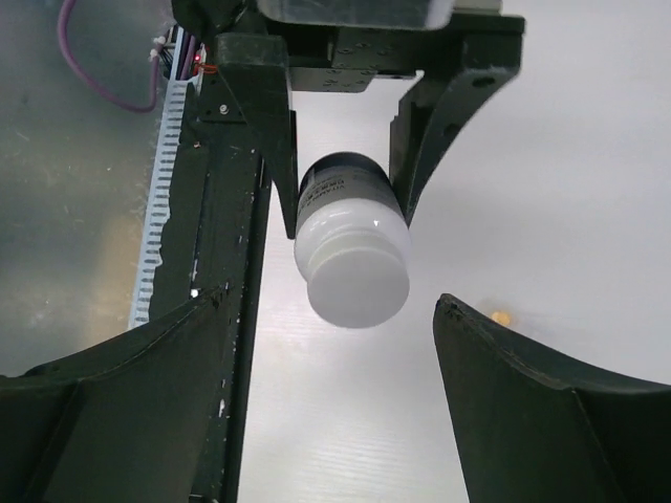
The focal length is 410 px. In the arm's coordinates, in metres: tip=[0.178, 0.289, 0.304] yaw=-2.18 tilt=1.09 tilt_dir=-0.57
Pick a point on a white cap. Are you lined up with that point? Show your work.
White cap: at (358, 278)
Spot straight below the gripper: (330, 302)
Gap right in the image ≈ 0.011 m
Gap up in the image ≈ 0.009 m
Image right, in the arm's axes = (cos(yaw), sin(yaw)) = (cos(-2.18), sin(-2.18)) = (-0.572, -0.820)
Image up, in the arm's axes = (-sin(yaw), cos(yaw)) = (0.820, -0.572)
Move = gap right * image right + gap up * image up = 0.011 * (-0.572, -0.820) + 0.009 * (0.820, -0.572) = (0.001, -0.014) m
New position = tip + move = (0.178, 0.289) + (0.001, -0.014) = (0.179, 0.275) m
Distance to move = sqrt(0.001^2 + (-0.014)^2) = 0.014 m
Lined up (within 0.02 m)? 0.014 < 0.02, so yes
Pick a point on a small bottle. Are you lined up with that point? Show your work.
Small bottle: at (352, 246)
Spot straight below the gripper: (330, 302)
Gap right in the image ≈ 0.009 m
Gap up in the image ≈ 0.019 m
Image right, in the arm's axes = (cos(yaw), sin(yaw)) = (cos(-2.18), sin(-2.18)) = (-0.572, -0.820)
Image up, in the arm's axes = (-sin(yaw), cos(yaw)) = (0.820, -0.572)
Move = gap right * image right + gap up * image up = 0.009 * (-0.572, -0.820) + 0.019 * (0.820, -0.572) = (0.010, -0.018) m
New position = tip + move = (0.178, 0.289) + (0.010, -0.018) = (0.188, 0.271) m
Distance to move = sqrt(0.010^2 + (-0.018)^2) = 0.021 m
Lined up (within 0.02 m)? 0.021 >= 0.02, so no
